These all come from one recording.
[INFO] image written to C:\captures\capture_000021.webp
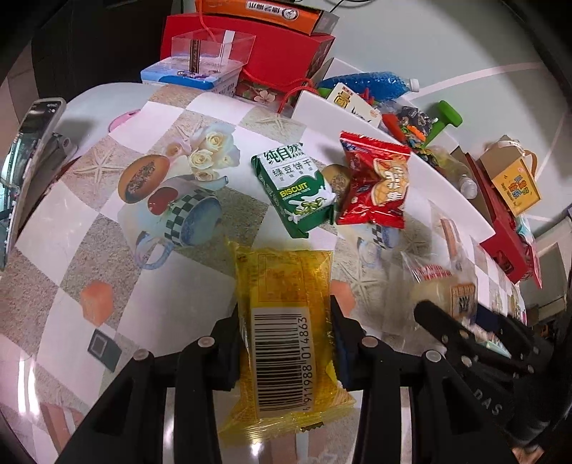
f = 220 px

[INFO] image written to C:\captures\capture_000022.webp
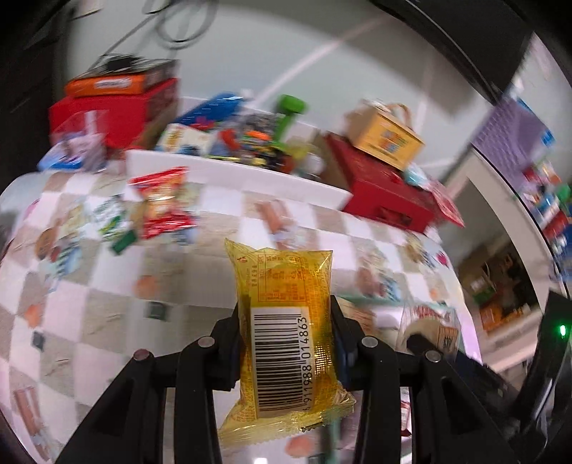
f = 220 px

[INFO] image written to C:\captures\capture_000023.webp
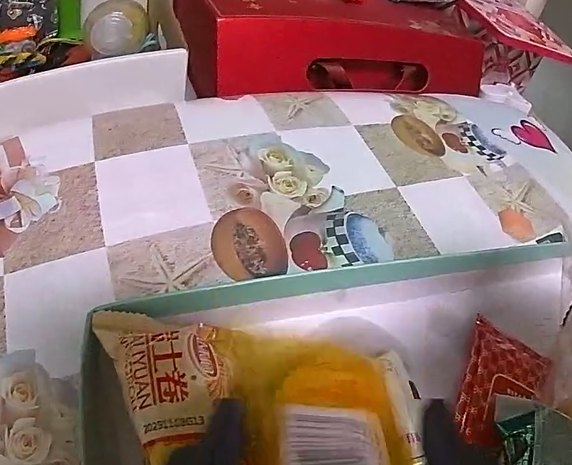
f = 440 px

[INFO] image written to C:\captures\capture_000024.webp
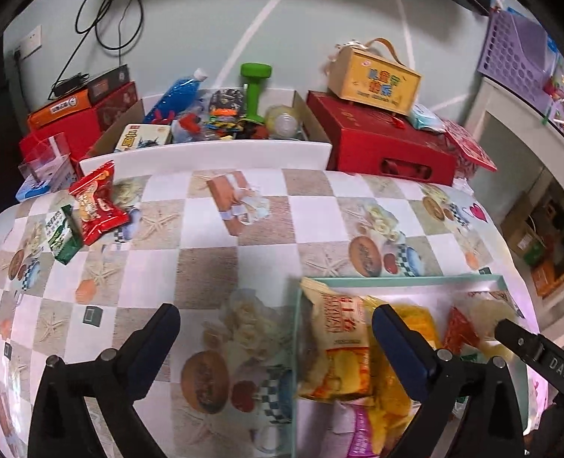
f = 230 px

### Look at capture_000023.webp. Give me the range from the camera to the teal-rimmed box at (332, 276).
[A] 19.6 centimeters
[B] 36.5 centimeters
A

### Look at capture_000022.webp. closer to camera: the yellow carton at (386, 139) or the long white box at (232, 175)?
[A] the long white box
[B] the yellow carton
A

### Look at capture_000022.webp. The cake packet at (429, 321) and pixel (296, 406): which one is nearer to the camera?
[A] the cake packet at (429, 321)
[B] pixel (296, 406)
B

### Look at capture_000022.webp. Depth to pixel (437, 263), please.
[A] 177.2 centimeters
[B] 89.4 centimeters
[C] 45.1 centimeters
C

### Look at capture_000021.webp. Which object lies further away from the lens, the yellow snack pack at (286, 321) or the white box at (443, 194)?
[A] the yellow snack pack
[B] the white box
B

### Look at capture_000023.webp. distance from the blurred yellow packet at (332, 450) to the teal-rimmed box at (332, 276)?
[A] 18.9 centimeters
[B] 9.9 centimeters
B

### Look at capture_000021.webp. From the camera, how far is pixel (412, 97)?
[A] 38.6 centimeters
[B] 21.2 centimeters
A

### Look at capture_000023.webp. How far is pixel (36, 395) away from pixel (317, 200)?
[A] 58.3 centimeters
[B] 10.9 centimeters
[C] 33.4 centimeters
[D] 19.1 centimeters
D

